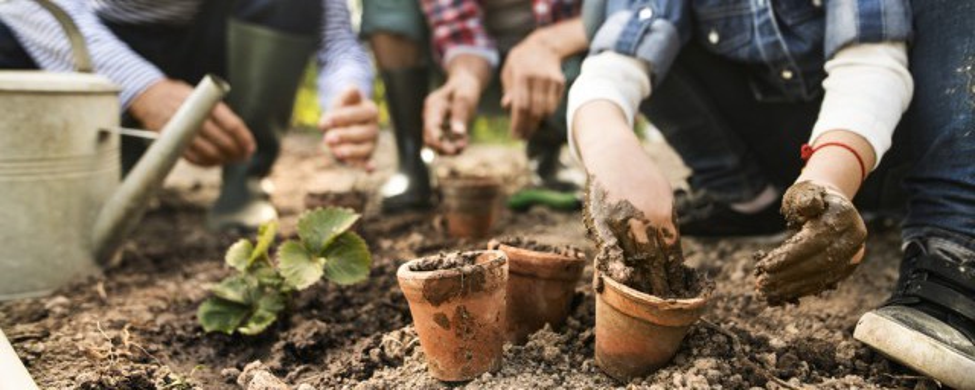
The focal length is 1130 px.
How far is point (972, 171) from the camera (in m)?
0.973
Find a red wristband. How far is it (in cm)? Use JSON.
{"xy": [811, 151], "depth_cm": 93.6}
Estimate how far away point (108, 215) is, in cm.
120.4
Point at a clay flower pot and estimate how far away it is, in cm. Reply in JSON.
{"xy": [457, 311], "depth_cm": 86.9}
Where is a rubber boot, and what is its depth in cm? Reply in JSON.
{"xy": [262, 113], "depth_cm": 160.7}
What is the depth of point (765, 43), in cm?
109.3
